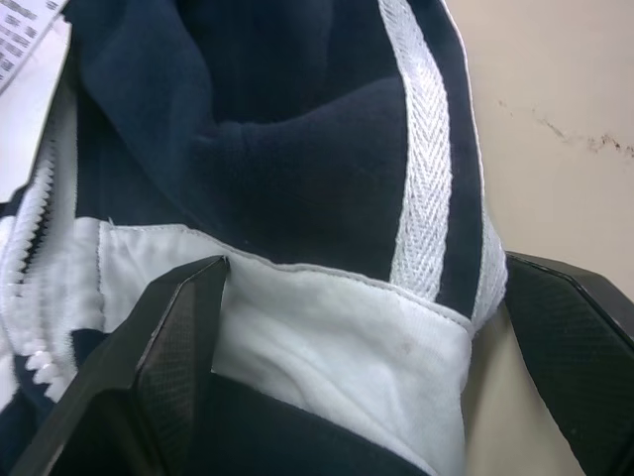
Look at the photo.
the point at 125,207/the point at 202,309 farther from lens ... the point at 125,207
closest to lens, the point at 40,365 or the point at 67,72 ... the point at 40,365
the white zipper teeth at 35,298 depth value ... 3.8 in
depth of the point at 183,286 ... 3.0 in
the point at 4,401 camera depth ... 3.2 in
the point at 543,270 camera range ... 3.1 in
